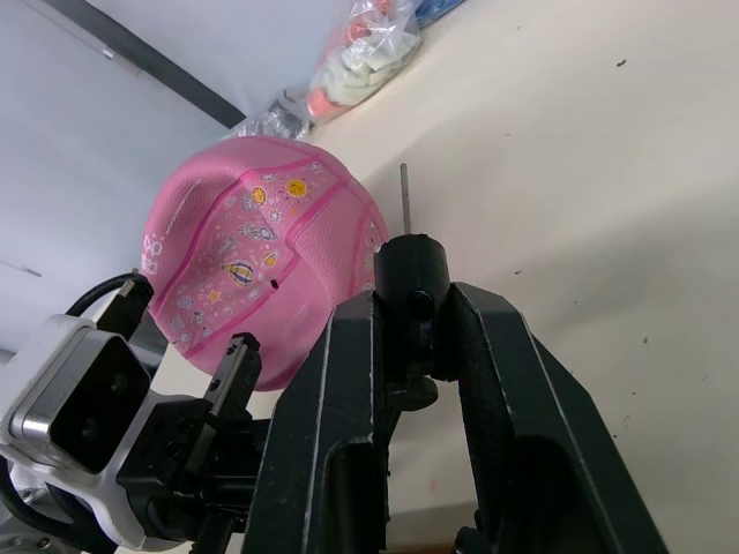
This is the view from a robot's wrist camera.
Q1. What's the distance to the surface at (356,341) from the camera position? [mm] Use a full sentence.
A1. From where the picture was taken, the surface at (356,341) is about 76 mm away.

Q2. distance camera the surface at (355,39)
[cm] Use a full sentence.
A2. Along the camera's viewing axis, the surface at (355,39) is 57.5 cm out.

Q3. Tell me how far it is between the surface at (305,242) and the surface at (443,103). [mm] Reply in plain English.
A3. Straight-line distance, the surface at (305,242) to the surface at (443,103): 240 mm.

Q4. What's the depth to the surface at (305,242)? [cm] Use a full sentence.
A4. The surface at (305,242) is at a depth of 24.9 cm.

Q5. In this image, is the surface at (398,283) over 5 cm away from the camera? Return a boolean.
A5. True

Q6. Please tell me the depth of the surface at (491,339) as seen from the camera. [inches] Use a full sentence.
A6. The estimated depth of the surface at (491,339) from the camera is 2.9 in.

